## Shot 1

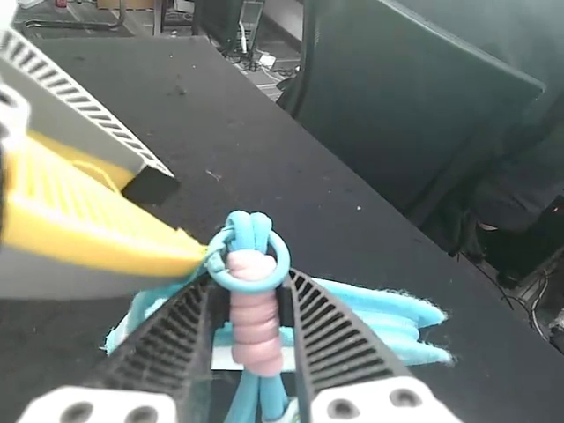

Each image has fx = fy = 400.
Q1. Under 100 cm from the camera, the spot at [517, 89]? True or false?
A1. true

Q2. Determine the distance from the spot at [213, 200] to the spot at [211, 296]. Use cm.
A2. 30.2

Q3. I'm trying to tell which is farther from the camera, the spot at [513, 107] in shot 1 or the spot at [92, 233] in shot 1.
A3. spot at [513, 107] in shot 1

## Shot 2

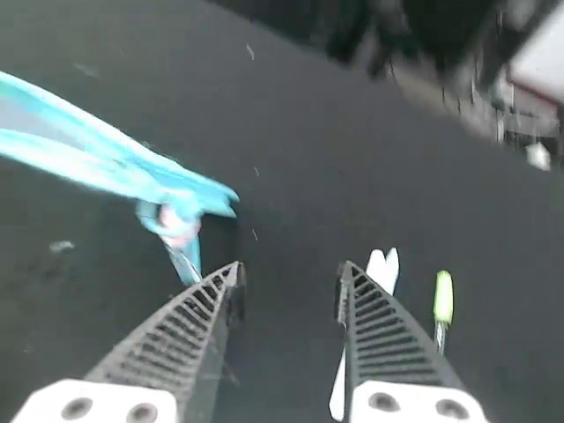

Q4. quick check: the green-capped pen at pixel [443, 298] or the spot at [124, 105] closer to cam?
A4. green-capped pen at pixel [443, 298]

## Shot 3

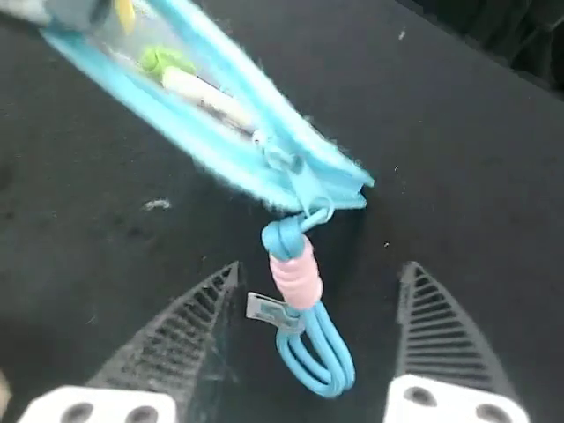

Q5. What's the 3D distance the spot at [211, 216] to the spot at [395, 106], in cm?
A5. 19.2

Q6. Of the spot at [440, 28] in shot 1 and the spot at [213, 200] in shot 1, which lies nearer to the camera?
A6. spot at [213, 200] in shot 1

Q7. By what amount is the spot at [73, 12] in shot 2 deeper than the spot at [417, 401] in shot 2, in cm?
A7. 39.5

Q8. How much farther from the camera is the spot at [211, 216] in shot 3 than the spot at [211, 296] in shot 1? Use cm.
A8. 16.7

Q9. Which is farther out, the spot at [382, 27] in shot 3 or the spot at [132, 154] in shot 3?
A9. spot at [382, 27] in shot 3

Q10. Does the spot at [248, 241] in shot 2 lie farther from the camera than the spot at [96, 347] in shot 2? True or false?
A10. true

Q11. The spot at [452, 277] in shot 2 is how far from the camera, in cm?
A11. 36.3

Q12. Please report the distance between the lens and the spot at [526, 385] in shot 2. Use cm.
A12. 33.2

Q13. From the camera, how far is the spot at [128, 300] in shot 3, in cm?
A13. 24.3

